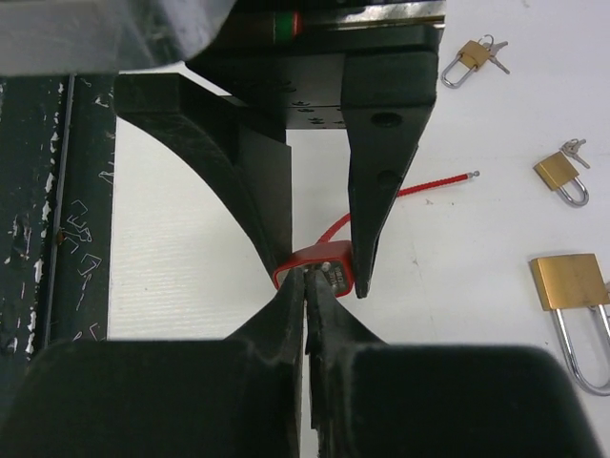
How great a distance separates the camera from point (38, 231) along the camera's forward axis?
0.267m

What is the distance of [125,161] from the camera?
302mm

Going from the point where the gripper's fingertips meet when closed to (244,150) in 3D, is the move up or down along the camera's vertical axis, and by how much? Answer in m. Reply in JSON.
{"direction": "up", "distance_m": 0.047}

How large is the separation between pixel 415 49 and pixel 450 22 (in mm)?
450

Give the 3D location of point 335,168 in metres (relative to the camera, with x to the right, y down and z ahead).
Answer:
(0.025, -0.058, 0.335)

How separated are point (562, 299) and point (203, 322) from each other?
292mm

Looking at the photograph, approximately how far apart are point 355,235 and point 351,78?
69 millimetres

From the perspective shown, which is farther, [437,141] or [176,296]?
[437,141]

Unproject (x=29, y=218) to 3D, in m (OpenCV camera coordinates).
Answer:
(-0.204, -0.011, 0.270)

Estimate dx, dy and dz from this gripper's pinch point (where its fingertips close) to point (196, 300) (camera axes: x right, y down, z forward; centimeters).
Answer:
(-8.0, 3.0, 12.1)

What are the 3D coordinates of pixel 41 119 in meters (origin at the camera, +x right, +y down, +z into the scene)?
(-0.218, -0.093, 0.301)

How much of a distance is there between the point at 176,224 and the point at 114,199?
52 mm

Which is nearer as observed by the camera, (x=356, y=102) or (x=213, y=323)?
(x=356, y=102)

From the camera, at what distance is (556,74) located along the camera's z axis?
444 millimetres

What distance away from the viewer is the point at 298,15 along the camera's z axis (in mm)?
84

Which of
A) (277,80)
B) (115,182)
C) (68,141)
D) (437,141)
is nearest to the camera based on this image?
(277,80)

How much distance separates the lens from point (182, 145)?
0.113m

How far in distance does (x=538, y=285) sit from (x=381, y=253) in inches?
5.59

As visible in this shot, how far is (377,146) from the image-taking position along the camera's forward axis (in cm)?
10.2

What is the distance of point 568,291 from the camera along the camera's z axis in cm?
31.2

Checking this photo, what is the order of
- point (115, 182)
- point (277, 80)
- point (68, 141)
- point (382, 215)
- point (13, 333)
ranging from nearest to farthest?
1. point (277, 80)
2. point (382, 215)
3. point (13, 333)
4. point (115, 182)
5. point (68, 141)

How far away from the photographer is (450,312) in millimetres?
301

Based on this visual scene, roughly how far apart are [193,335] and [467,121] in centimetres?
33.5

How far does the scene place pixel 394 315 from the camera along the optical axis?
292mm

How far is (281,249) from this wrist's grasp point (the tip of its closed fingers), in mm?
28

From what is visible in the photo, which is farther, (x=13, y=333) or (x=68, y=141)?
(x=68, y=141)

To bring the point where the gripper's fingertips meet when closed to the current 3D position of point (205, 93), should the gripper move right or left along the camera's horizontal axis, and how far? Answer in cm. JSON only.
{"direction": "left", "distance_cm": 2.9}
